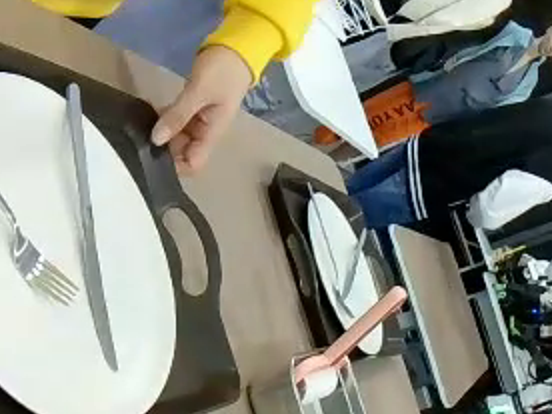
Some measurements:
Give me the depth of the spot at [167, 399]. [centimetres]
55.2 cm
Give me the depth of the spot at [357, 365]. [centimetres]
102.7 cm
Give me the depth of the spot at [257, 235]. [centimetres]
87.0 cm
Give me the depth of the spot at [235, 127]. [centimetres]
93.5 cm
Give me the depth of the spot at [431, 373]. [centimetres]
206.7 cm
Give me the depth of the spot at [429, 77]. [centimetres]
343.4 cm
